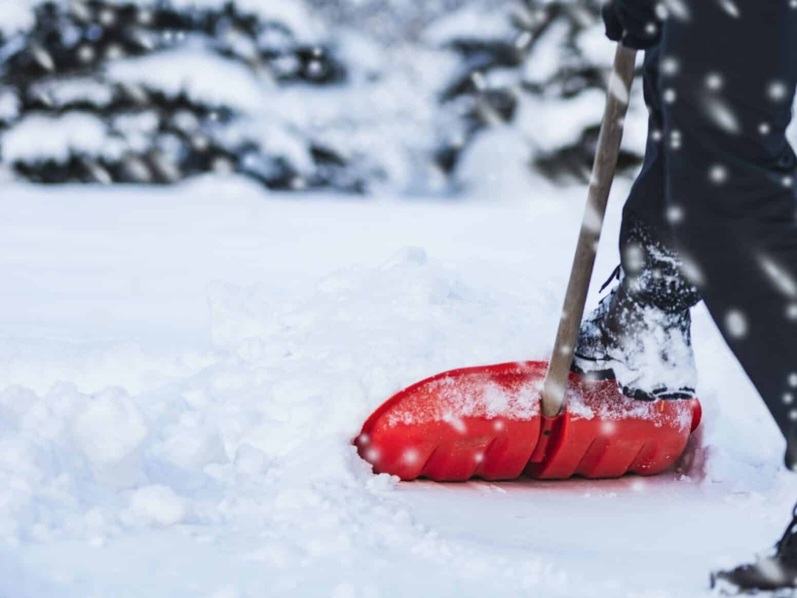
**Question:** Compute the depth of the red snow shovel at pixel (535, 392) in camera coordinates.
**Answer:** 8 feet

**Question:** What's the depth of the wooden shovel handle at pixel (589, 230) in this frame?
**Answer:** 7 feet

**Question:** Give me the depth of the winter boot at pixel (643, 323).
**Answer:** 7 feet

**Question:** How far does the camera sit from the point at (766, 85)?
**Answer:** 6 feet

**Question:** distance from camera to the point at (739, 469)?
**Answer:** 8 feet

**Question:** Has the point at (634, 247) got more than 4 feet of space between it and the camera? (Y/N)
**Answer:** Y

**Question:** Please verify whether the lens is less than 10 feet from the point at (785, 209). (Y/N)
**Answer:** Y

